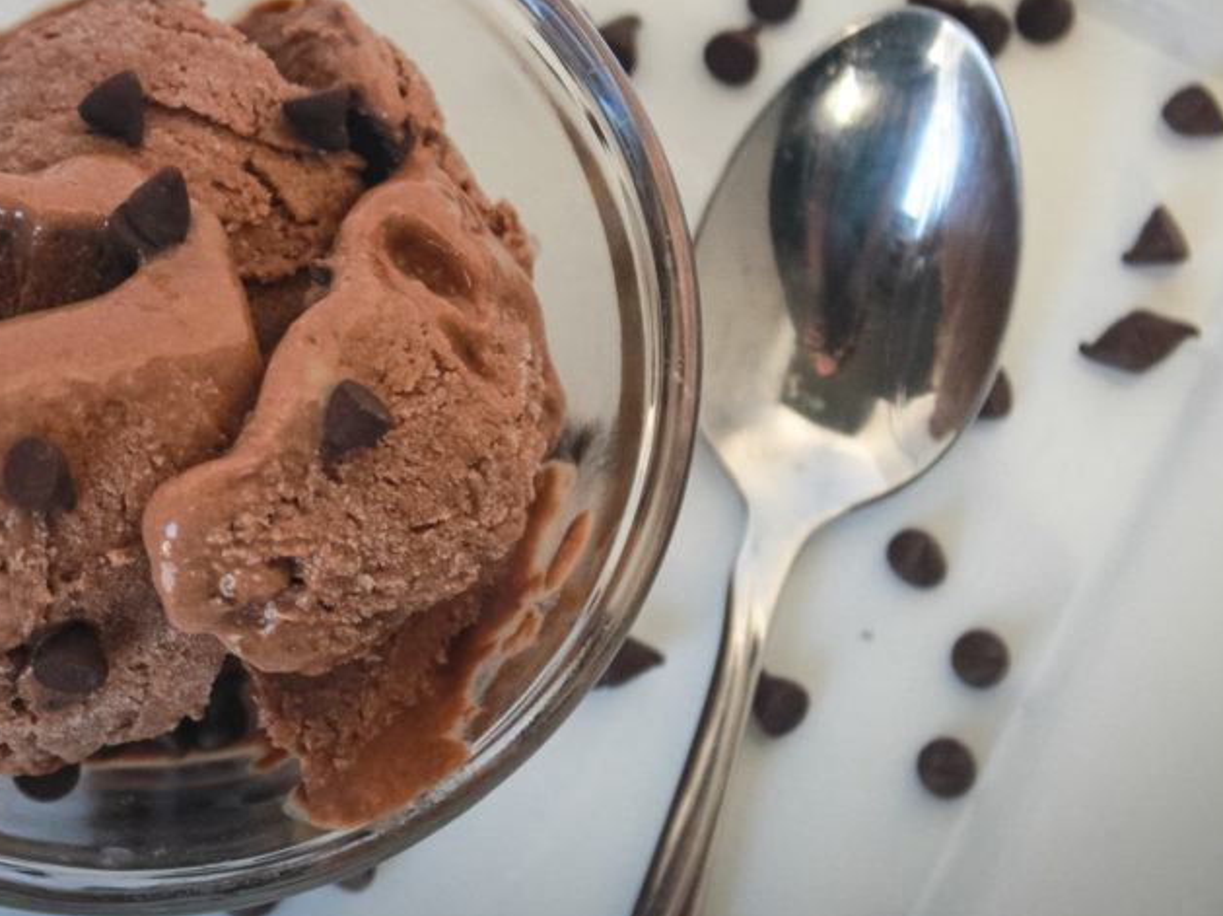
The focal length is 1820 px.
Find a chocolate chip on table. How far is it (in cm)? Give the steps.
Position in the image: (1138, 341)
Edges: (1082, 352), (1198, 327)
Apparent size = sqrt((1198 - 1082)**2 + (352 - 327)**2) = 119 px
True size ~ 1.4 cm
Distance from the camera = focal length * true size / apparent size = 1820 * 1.4 / 119 = 21.4 cm
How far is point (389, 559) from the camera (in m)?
0.161
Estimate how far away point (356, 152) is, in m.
0.178
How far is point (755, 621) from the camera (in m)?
0.206
